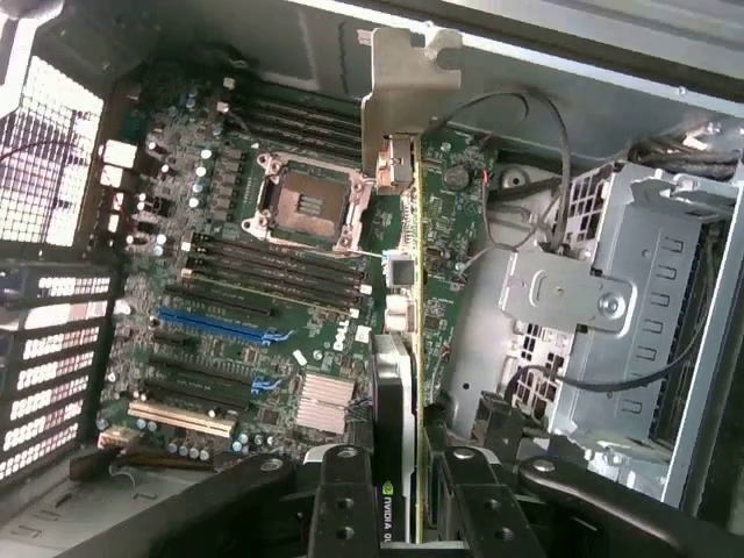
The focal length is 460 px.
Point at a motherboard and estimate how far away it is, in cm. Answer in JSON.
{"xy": [267, 262], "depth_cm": 38.3}
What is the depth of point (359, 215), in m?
0.38
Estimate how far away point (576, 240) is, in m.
0.35
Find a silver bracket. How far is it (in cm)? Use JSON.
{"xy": [551, 291], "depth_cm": 31.1}
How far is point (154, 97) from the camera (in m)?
0.38
